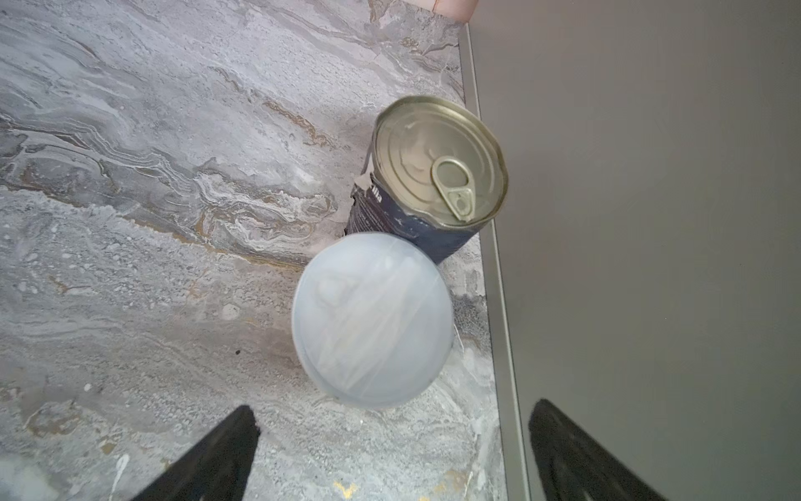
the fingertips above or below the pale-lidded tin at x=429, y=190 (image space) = below
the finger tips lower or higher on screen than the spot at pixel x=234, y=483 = higher
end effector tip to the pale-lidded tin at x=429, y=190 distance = 9 centimeters
